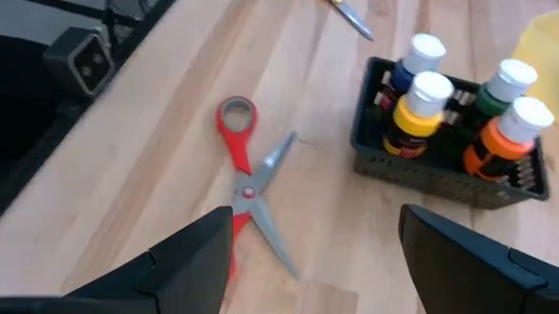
Q1. Suppose you drive the end effector forward by 32 centimetres. Would you still come up short of the red-handled scissors at [243, 178]?
A1. No

Q2. Which way to the red-handled scissors at [243, 178] from the tool tip, left or right?
A2. Left

